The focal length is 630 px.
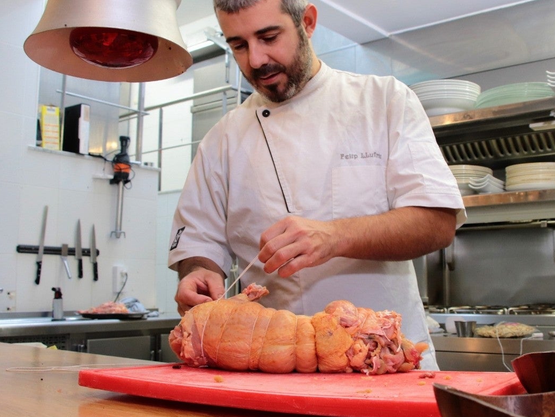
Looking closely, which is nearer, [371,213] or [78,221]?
[371,213]

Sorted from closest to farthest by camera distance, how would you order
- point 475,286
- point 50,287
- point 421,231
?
point 421,231, point 475,286, point 50,287

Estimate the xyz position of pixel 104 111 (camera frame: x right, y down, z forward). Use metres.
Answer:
(-1.55, -0.86, 5.61)

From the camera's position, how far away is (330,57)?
503cm

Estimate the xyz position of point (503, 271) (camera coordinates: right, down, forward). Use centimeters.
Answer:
(141, 39, 392)

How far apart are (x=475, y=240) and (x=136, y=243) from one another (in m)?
2.94

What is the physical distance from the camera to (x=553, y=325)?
327cm

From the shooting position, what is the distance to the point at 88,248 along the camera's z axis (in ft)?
16.9

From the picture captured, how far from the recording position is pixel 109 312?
4.25 meters

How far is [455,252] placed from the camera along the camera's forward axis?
13.5 ft

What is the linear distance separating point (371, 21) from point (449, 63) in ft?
2.10

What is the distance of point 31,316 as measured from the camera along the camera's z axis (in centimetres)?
469

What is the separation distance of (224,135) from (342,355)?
1042mm

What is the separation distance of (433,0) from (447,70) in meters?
0.50

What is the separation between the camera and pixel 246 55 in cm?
169

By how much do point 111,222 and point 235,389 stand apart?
182 inches

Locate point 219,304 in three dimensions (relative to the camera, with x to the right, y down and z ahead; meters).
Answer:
(-0.11, 0.19, 1.24)

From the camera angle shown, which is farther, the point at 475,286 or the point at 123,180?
the point at 123,180

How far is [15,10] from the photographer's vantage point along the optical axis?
5.06 m

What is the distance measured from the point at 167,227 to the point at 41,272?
7.42ft

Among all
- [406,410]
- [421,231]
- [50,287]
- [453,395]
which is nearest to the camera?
[453,395]

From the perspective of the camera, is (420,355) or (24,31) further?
(24,31)

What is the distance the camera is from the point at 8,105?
15.9ft
